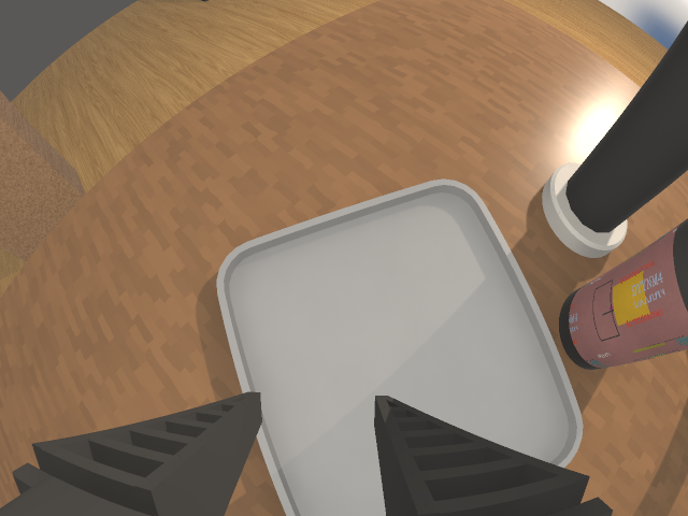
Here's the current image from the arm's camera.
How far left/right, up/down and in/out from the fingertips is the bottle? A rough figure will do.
Right: 7 inches, up: 1 inch, forward: 1 inch
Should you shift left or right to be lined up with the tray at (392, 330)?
Right
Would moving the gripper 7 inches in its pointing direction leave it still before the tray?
No
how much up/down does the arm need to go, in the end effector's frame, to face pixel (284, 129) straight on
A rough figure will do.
Up: 7 inches
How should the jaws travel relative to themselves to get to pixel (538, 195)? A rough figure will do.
Right: 7 inches, up: 5 inches, forward: 6 inches
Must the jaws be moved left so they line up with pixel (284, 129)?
Yes
